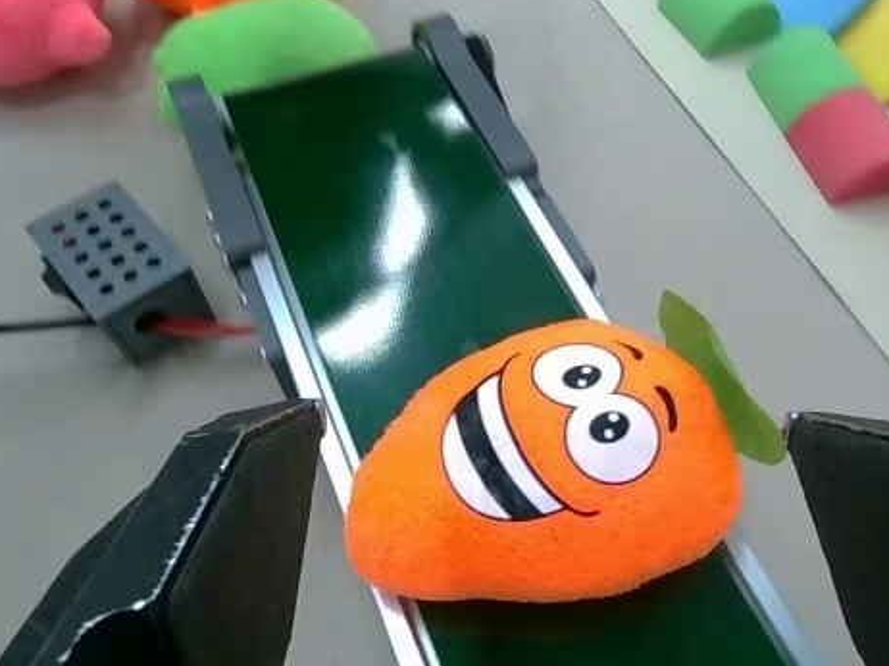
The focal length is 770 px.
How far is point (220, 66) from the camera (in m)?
0.319
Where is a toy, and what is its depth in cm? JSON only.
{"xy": [551, 487], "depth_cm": 17.1}
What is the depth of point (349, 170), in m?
0.269
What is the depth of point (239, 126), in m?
0.278
